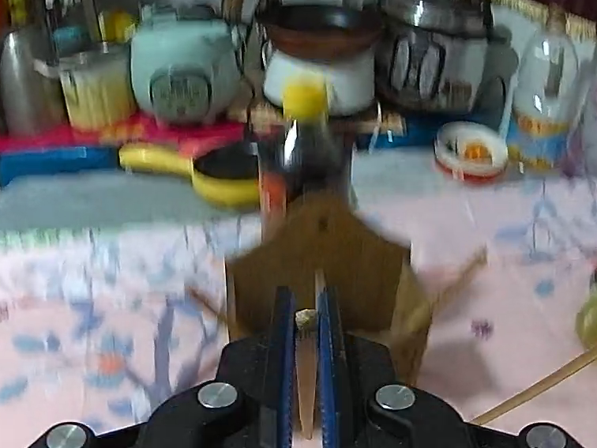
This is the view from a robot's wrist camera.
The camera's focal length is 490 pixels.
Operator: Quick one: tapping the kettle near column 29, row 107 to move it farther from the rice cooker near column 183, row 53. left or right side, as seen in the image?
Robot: Right
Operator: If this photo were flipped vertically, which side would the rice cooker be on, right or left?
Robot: Left
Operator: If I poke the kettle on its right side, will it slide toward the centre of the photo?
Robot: No
